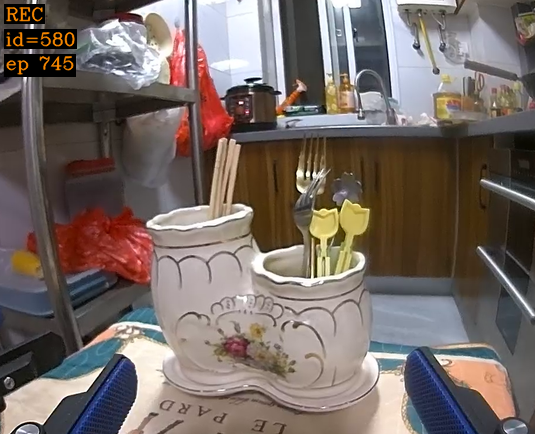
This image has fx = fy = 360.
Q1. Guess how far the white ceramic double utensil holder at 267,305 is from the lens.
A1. 23.6 cm

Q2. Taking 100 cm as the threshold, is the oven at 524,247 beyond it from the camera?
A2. no

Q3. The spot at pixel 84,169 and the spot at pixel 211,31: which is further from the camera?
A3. the spot at pixel 211,31

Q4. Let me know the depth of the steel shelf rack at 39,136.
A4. 47.5 cm

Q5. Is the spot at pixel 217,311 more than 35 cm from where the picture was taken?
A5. no

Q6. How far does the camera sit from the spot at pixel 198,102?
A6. 97.4 cm

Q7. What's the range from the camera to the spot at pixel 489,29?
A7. 148.1 cm

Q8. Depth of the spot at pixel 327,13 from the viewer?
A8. 210.1 cm

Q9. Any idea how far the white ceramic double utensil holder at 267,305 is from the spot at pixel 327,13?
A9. 238.1 cm

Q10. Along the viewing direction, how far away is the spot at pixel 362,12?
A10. 203.7 cm

